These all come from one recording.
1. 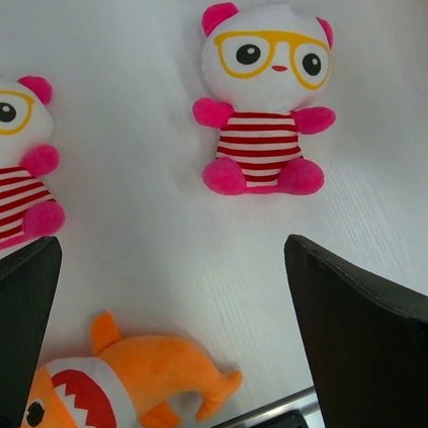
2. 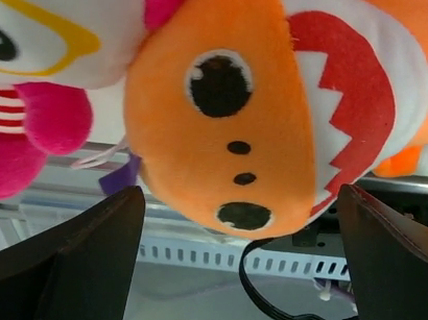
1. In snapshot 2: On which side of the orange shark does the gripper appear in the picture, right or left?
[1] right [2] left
2
